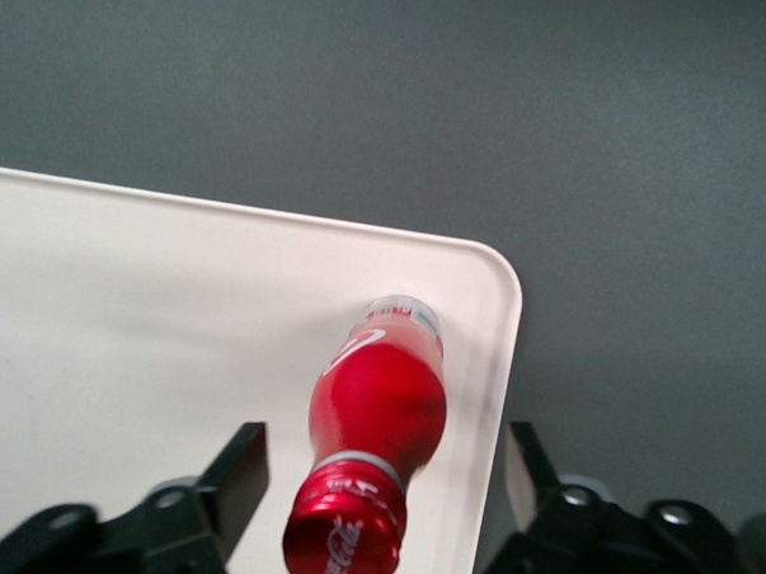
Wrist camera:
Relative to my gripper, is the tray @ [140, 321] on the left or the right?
left
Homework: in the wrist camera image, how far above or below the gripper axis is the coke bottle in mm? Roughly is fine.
up: 7 millimetres
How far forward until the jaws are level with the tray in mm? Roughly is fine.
143 millimetres
